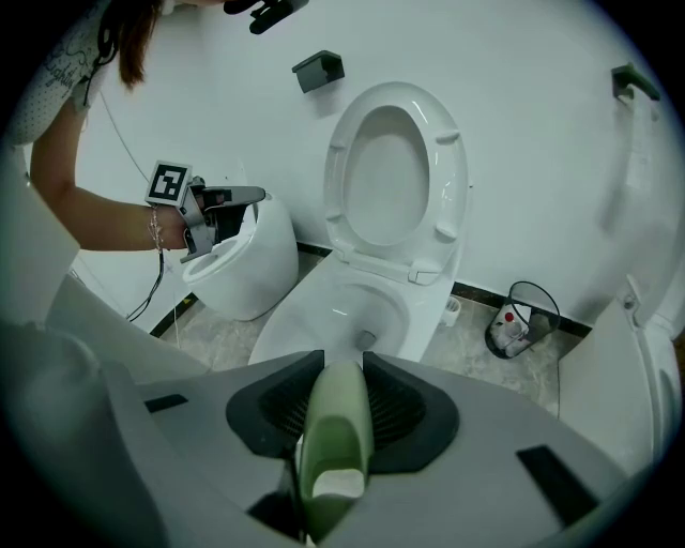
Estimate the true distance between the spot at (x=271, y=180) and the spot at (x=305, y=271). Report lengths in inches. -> Best guess: 27.0 inches.
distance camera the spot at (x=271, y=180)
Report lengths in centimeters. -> Somewhere near 96.5 centimeters.
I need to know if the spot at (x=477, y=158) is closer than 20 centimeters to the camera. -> No
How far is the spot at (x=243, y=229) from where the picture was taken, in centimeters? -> The depth is 79.6 centimeters.
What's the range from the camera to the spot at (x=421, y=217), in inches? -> 13.6 inches from the camera.
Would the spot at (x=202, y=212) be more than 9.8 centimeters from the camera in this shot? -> Yes
